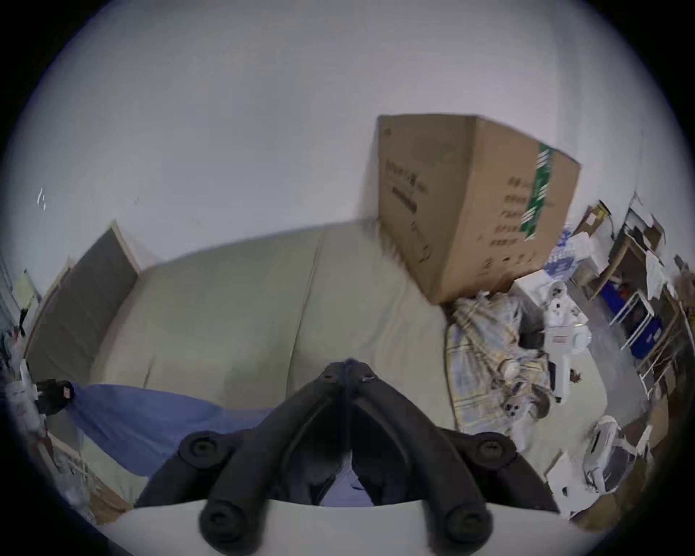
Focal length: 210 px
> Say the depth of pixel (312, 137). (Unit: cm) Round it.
71 cm
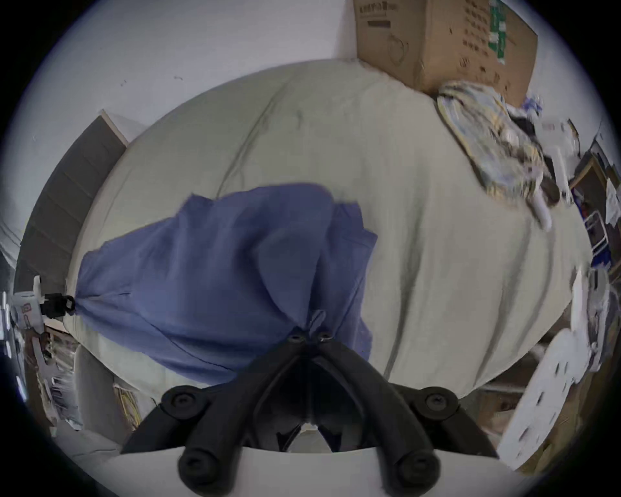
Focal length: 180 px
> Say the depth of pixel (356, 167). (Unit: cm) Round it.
21 cm
